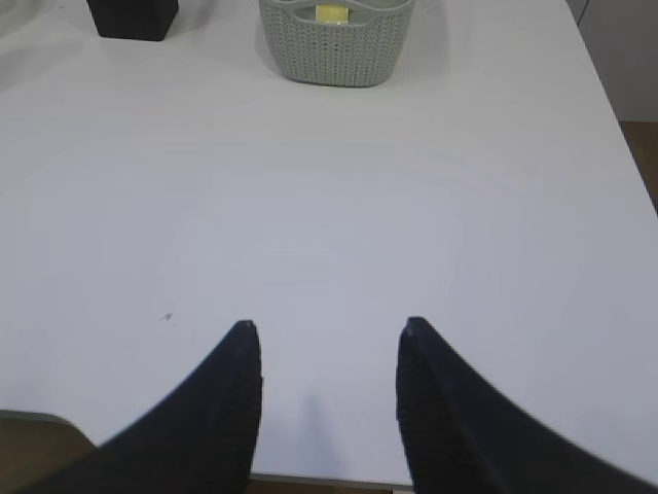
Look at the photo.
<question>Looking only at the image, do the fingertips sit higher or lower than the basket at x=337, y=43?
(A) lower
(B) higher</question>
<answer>A</answer>
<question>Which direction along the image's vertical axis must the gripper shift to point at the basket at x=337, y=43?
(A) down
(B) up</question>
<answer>B</answer>
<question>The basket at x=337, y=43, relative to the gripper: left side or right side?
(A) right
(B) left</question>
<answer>A</answer>
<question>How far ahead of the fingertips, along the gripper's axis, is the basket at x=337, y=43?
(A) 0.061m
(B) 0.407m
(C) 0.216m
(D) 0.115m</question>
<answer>B</answer>
